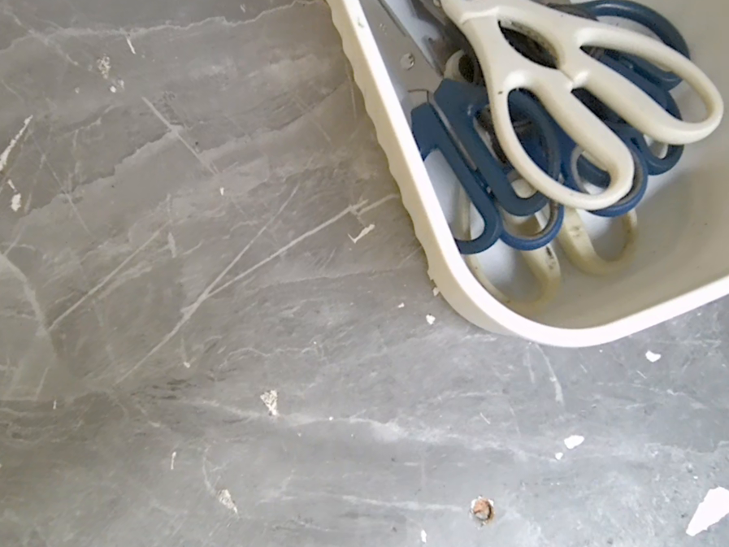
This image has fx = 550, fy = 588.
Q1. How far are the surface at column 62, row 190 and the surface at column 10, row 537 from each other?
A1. That's roughly 6 in.

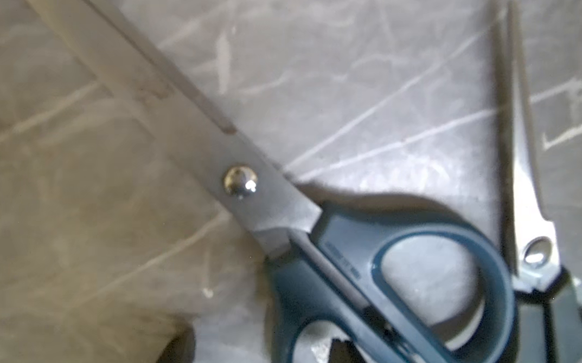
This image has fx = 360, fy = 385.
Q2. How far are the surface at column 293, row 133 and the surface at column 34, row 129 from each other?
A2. That's roughly 2 in.

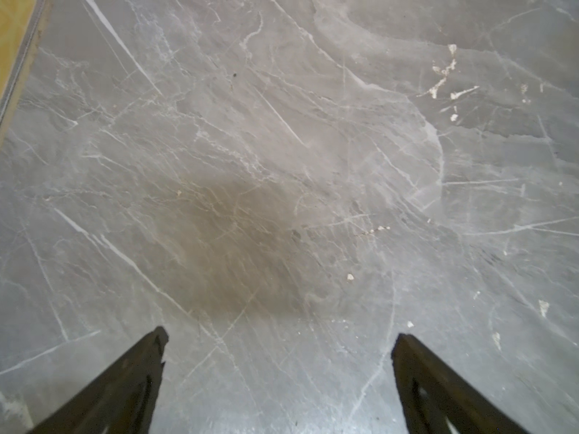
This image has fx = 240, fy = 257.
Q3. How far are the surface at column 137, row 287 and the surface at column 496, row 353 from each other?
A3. That's roughly 10 in.

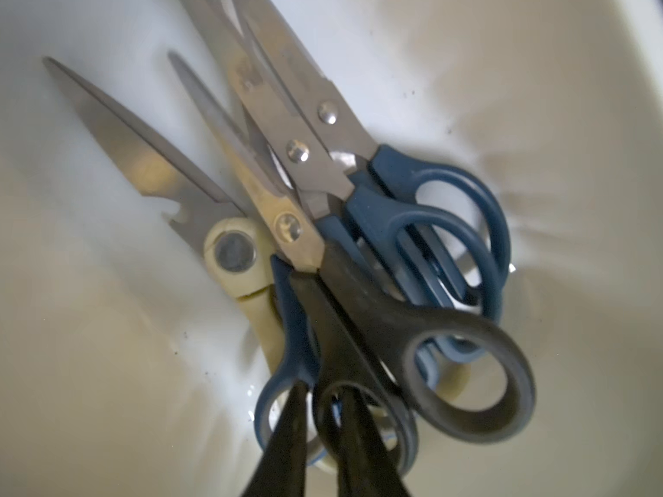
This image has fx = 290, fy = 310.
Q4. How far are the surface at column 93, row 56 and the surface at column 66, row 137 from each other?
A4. That's roughly 1 in.

